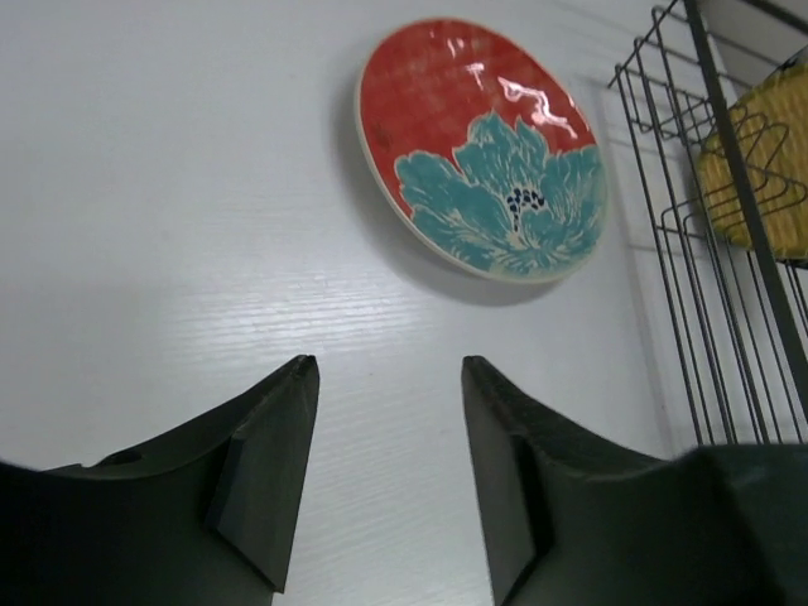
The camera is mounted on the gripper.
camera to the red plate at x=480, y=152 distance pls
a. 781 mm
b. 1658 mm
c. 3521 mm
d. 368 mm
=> d
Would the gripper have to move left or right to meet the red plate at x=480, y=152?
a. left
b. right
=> b
